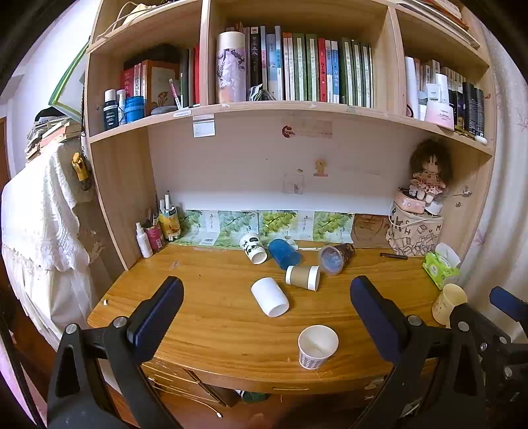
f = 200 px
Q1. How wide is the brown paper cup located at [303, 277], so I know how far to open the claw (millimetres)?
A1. 56 millimetres

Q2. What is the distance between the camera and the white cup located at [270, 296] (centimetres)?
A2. 45 centimetres

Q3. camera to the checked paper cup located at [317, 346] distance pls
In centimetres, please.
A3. 32 centimetres

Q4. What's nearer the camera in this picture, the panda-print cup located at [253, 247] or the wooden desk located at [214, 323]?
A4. the wooden desk

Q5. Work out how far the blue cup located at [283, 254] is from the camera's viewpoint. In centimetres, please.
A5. 61 centimetres

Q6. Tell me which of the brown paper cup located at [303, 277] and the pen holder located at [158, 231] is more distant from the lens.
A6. the pen holder

